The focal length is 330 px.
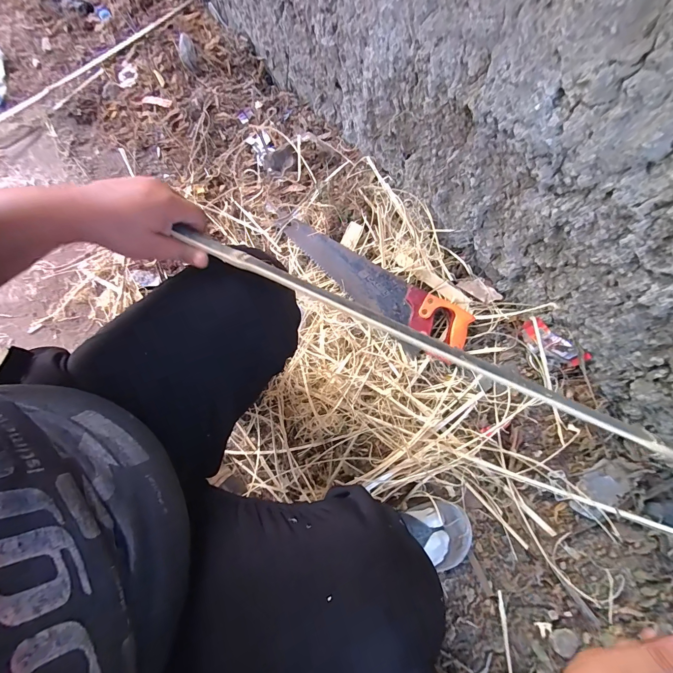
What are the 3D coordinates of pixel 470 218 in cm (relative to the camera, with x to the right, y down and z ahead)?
(27.2, -24.0, 67.1)

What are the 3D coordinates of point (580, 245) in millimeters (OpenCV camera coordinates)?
(379, -141, 512)

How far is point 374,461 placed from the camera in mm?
682

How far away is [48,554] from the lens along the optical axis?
7.86 inches

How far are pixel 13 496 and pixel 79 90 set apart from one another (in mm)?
1381

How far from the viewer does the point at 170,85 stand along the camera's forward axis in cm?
100.9

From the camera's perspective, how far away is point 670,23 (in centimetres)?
31.2

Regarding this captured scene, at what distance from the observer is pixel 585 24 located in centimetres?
36.1

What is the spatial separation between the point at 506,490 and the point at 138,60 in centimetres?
159.7

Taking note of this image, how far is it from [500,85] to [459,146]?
13.4cm

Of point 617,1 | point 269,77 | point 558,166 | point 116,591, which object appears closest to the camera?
point 116,591

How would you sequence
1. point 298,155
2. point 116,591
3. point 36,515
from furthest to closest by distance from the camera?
point 298,155, point 116,591, point 36,515

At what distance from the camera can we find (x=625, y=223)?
17.46 inches

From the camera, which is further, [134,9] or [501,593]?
[134,9]

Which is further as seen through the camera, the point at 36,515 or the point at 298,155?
the point at 298,155

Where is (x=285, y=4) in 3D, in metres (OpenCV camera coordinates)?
(-0.119, -0.774, 0.768)

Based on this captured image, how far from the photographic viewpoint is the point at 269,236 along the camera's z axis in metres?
0.828

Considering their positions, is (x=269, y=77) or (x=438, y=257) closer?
(x=438, y=257)

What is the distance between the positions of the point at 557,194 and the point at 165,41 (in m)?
1.210

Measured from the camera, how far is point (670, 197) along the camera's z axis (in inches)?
15.40

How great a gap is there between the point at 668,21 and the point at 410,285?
1.539 feet

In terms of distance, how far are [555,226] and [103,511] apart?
26.34 inches

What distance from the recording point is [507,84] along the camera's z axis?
0.458m
